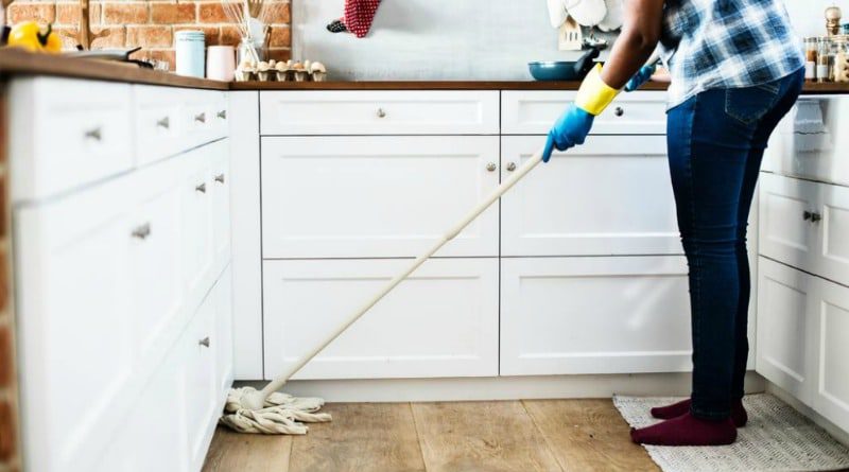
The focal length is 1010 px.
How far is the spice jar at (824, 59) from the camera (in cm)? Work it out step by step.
Edges: (827, 36), (822, 81)
Physical span ≈ 13.3 cm
Apparent span = √((827 - 822)² + (81 - 36)²) = 45 px
Distance from the camera = focal length · physical span / apparent span = 1010 · 13.3 / 45 = 298.5 cm
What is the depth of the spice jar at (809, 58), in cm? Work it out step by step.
Edges: (810, 37), (810, 80)
Physical span ≈ 13.2 cm
Apparent span = 80 - 37 = 43 px
Distance from the camera = focal length · physical span / apparent span = 1010 · 13.2 / 43 = 310.0 cm
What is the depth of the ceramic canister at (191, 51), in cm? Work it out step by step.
Edges: (189, 30), (189, 76)
Physical span ≈ 14.4 cm
Apparent span = 76 - 30 = 46 px
Distance from the camera = focal length · physical span / apparent span = 1010 · 14.4 / 46 = 316.2 cm
